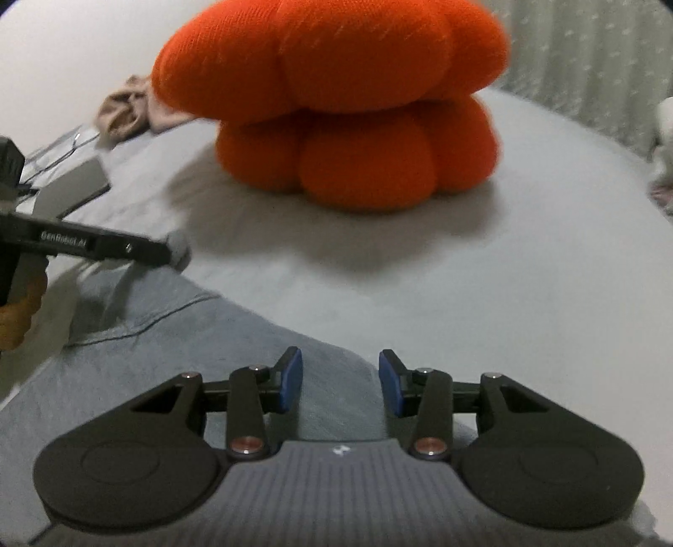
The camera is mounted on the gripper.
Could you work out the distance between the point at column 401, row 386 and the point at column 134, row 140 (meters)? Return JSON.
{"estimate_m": 0.726}
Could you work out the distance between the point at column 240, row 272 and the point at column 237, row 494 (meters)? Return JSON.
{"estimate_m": 0.218}
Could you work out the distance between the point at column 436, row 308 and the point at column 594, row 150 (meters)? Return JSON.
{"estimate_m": 0.794}
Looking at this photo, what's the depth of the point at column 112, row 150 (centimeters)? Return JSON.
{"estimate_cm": 51.1}
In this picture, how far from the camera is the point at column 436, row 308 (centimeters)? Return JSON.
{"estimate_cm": 22.3}
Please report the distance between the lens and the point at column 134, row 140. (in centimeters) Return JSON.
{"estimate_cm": 53.6}
